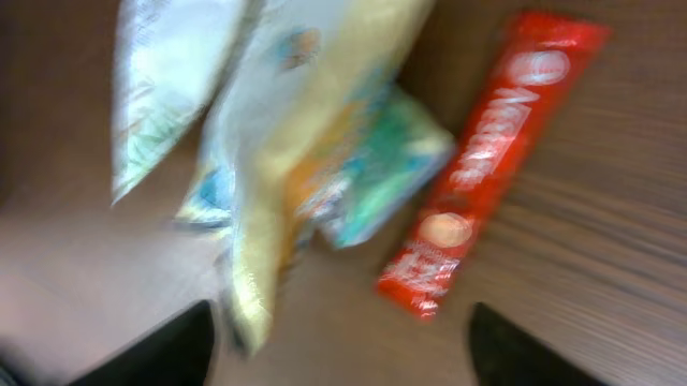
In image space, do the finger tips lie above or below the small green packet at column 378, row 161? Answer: Below
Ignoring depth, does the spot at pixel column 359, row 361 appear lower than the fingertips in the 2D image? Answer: Yes
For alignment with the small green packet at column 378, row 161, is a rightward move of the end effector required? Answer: Yes
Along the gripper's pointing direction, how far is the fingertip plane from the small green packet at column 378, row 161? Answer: 0.089 m
